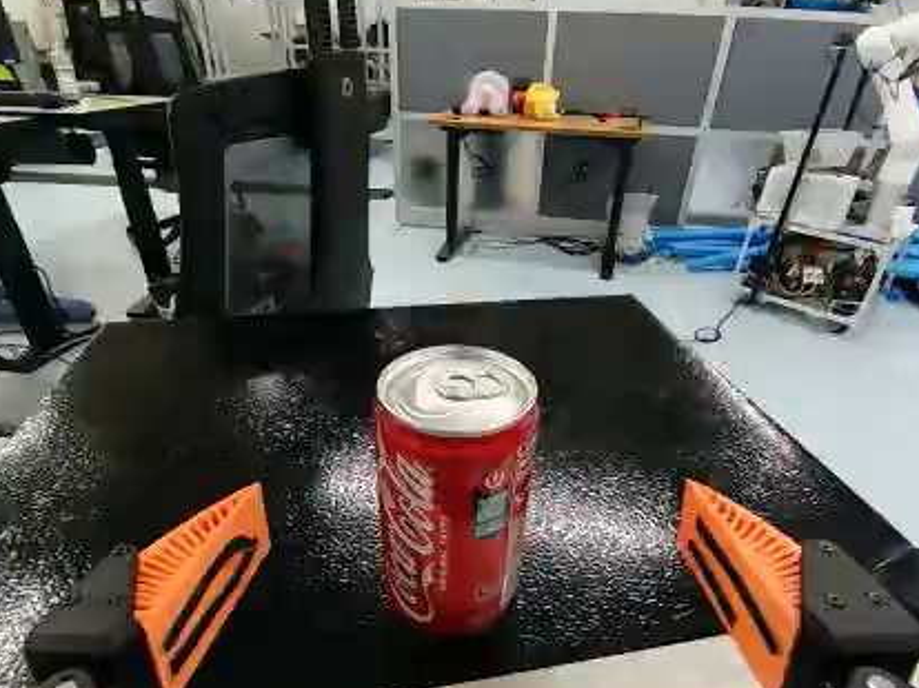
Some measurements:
For reaching the black office chair located at (278, 140), does the red soda can located at (458, 507) go up or down in the picture?
Options: down | up
=> up
If the robot picked up the black office chair located at (278, 140), would it need to carry it left or right to reach the red soda can located at (458, 507)?
Options: left | right
=> right
From what you can see, is the red soda can located at (458, 507) narrow enough to fit between fingers opened to 27 mm?
Options: Yes | No
=> No
What is the depth of the red soda can located at (458, 507) relative to the black office chair located at (278, 140), as seen from the camera: closer or farther?
Options: closer | farther
=> closer
